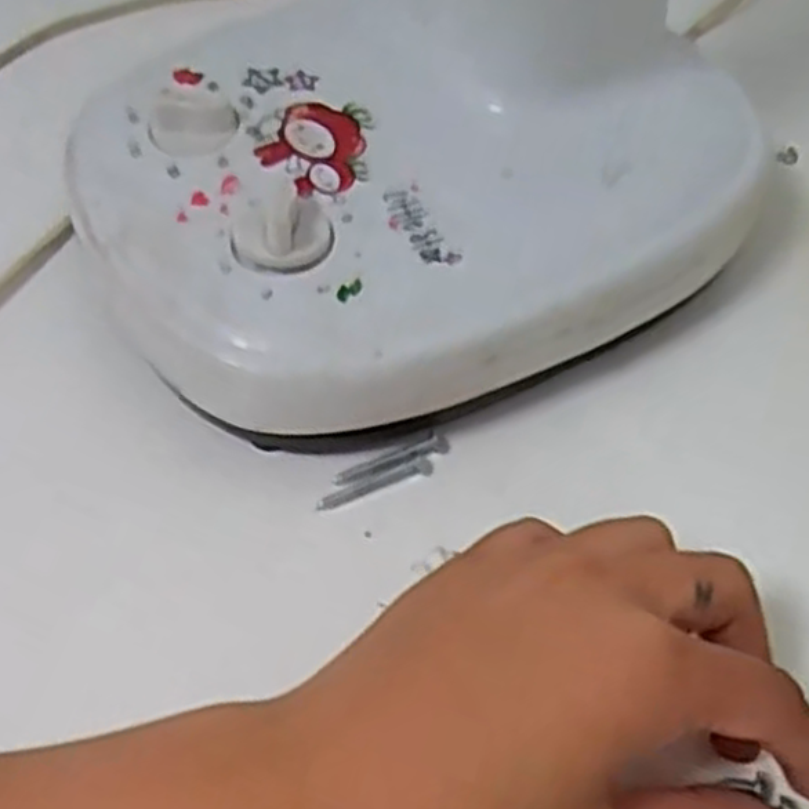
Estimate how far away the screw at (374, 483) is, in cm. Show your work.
Endpoints: (316, 505), (432, 463)
Physical size: about 3.7 cm
Size in pixels = sqrt((432 - 316)^2 + (505 - 463)^2) = 123 px
Focal length: about 1020 px
Depth = focal length * physical size / size in pixels = 1020 * 3.7 / 123 = 30.7 cm
